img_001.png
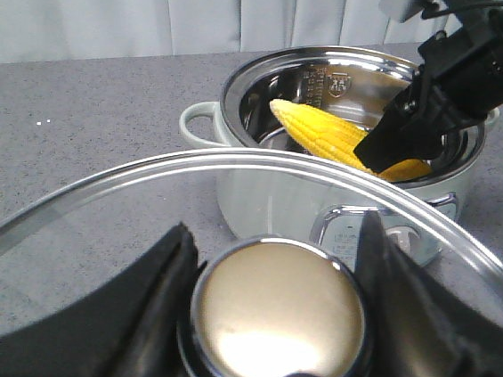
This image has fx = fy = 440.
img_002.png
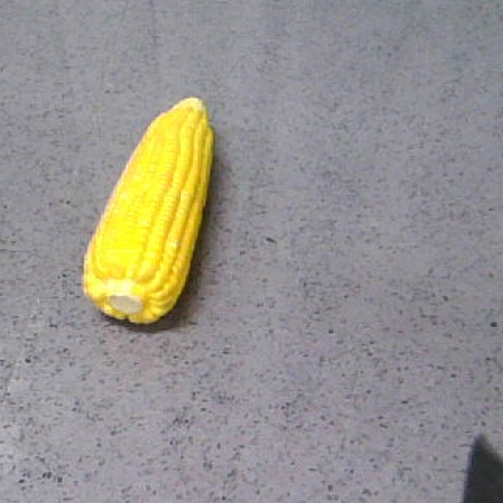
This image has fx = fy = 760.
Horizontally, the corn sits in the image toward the left.
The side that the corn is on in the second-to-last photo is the right.
